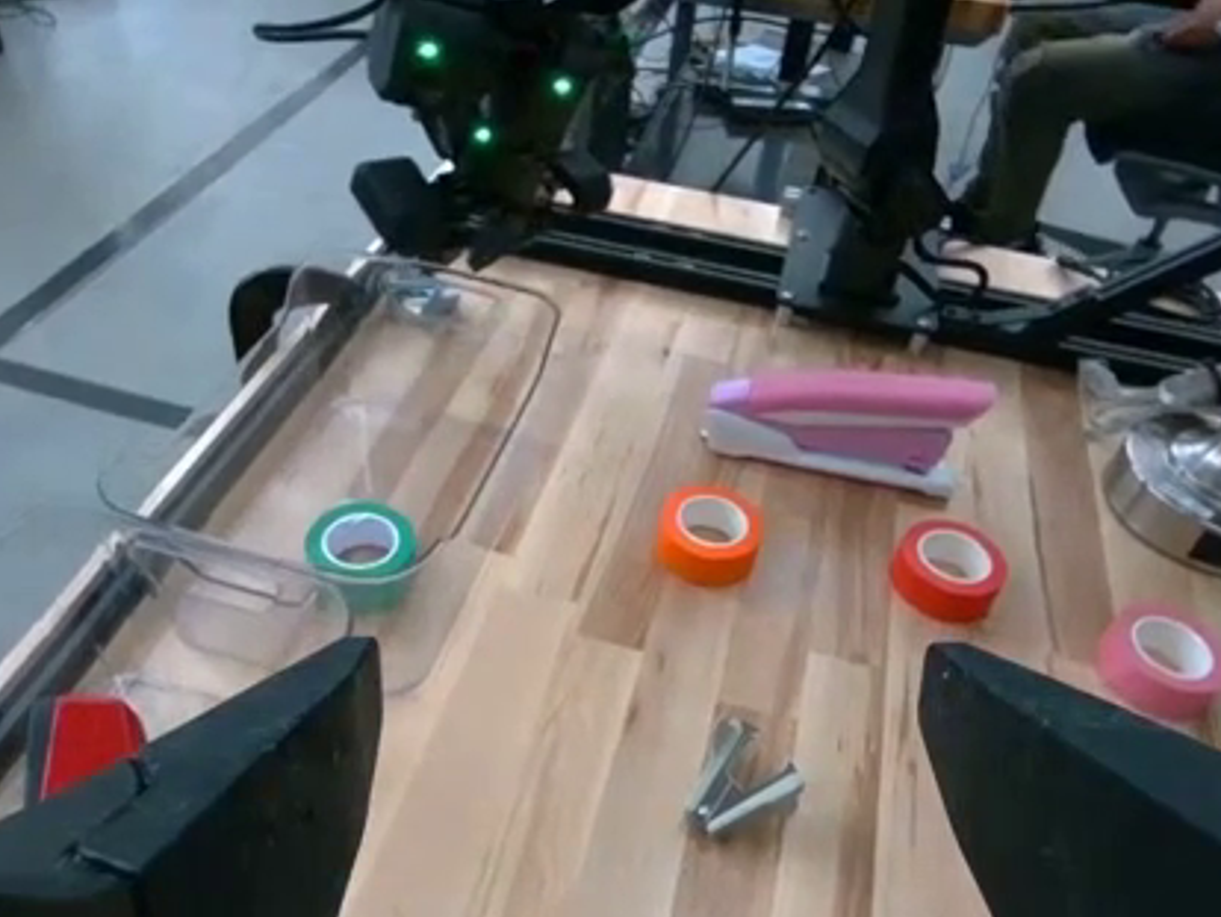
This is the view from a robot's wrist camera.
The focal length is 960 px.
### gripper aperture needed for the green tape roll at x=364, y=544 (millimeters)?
Best guess: 66 millimeters.

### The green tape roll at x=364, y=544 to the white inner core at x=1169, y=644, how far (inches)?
Roughly 18.0 inches in a straight line.

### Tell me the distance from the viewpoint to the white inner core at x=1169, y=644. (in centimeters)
53.0 centimeters, roughly.

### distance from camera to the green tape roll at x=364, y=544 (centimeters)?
Somewhere near 54.2 centimeters.

